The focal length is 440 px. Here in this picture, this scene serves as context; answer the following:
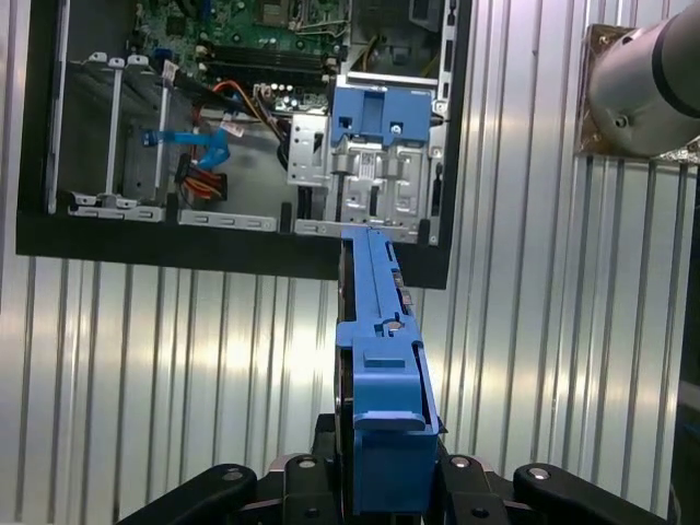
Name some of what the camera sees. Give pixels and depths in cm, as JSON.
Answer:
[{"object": "drive cage", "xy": [368, 185], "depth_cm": 36.9}, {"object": "blue latch", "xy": [376, 116], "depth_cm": 36.4}, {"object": "disk", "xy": [383, 361], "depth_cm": 11.2}]

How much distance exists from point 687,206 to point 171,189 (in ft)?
2.008

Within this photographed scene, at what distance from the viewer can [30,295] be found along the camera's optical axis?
0.525 metres

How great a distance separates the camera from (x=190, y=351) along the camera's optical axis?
1.742 ft

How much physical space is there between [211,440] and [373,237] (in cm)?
43.9

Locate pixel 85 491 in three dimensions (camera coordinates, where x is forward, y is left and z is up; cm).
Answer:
(52.9, 32.3, -27.7)

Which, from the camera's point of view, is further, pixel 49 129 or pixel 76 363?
pixel 76 363

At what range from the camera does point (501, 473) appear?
0.541 metres

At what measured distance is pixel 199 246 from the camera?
35.7 cm

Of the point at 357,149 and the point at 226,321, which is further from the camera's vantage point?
the point at 226,321

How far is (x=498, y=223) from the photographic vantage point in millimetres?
537

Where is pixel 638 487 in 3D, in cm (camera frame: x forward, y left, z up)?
(54.7, -37.0, -28.0)

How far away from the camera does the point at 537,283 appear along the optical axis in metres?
0.540

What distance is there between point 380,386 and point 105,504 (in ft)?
1.920

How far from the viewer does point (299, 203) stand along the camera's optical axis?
0.387 meters

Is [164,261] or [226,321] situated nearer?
[164,261]

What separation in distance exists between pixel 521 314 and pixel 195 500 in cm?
51.0

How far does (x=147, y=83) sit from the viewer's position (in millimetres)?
406
